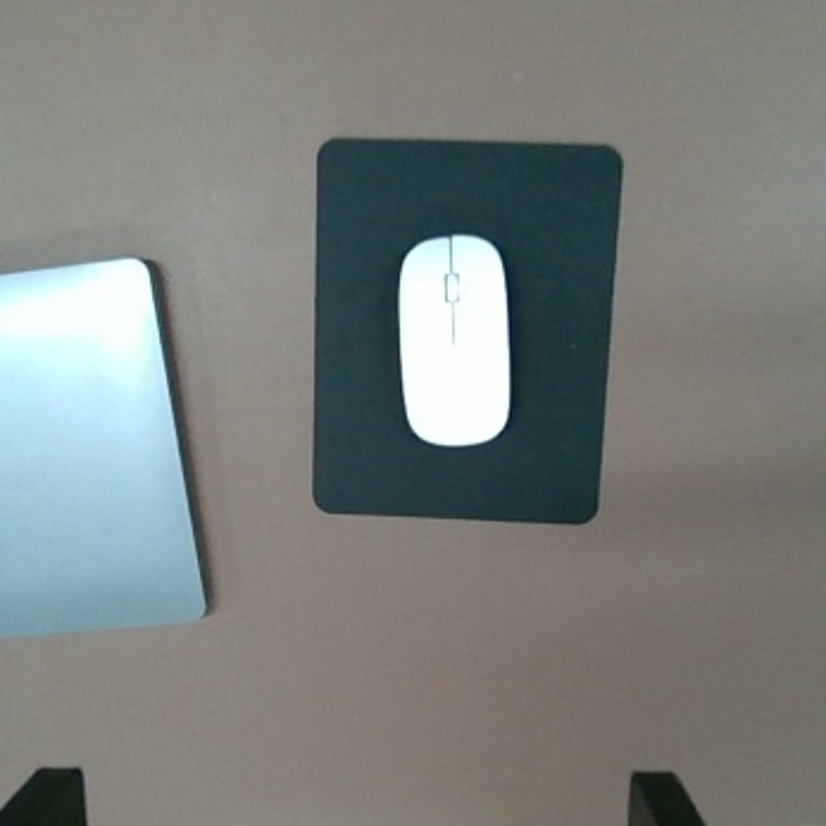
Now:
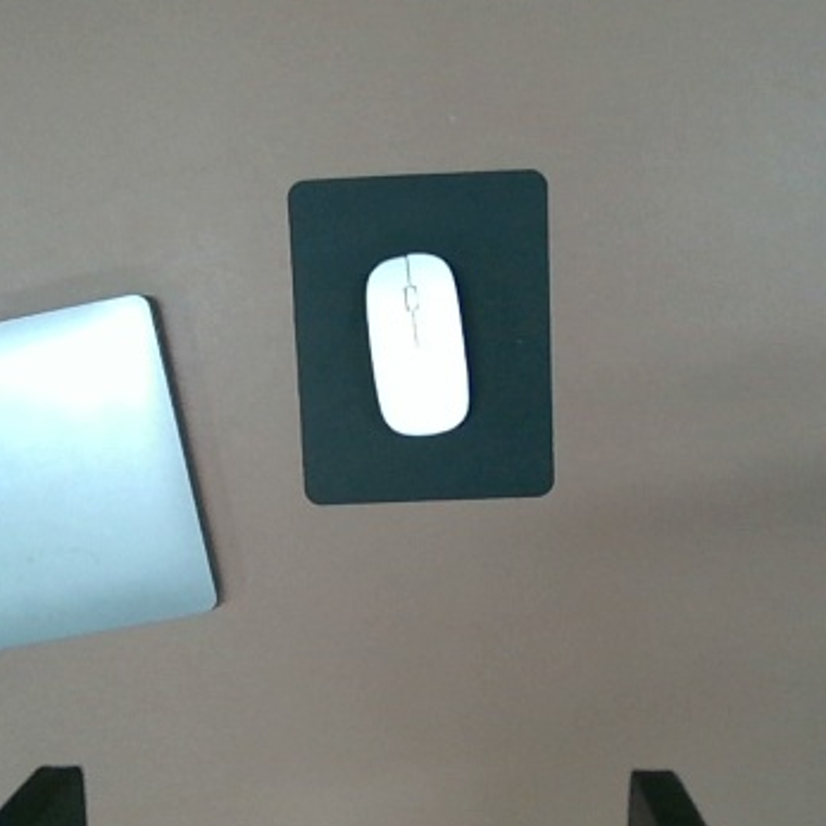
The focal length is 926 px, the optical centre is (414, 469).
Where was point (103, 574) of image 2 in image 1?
[81, 571]
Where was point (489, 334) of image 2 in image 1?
[538, 334]
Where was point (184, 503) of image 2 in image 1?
[175, 499]
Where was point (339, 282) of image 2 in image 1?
[370, 260]
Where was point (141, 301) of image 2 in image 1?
[140, 265]
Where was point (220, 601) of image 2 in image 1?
[210, 610]
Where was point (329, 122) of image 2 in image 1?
[372, 71]
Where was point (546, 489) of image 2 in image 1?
[588, 516]
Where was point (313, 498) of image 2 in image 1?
[321, 505]
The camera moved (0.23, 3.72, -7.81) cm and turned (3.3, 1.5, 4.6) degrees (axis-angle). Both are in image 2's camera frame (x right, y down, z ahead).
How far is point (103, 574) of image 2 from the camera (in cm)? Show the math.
Match in image 1: (81, 571)
Lens distortion: small
With the camera's turn undone = (81, 571) rotated by (-3.3, -1.5, -4.6) degrees = (62, 655)
Parallax in y = 655 − 574 = 81 px
Pixels from centre = 655 − 469 = 186 px
Depth = (focal length × move down − pixels from centre × move ahead) / parallax = (926 × 3.72 − 186 × (-7.81)) / 81 = (3444.72 − (-1452.66)) / 81 = 4897.38 / 81 = 60.5 cm
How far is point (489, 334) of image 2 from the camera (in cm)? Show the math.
Match in image 1: (538, 334)
Lens distortion: small
With the camera's turn undone = (538, 334) rotated by (-3.3, -1.5, -4.6) degrees = (504, 380)
Parallax in y = 380 − 334 = 46 px
Pixels from centre = 380 − 469 = -89 px
Depth = (focal length × move down − pixels from centre × move ahead) / parallax = (926 × 3.72 − (-89) × (-7.81)) / 46 = (3444.72 − 695.09) / 46 = 2749.63 / 46 = 59.8 cm
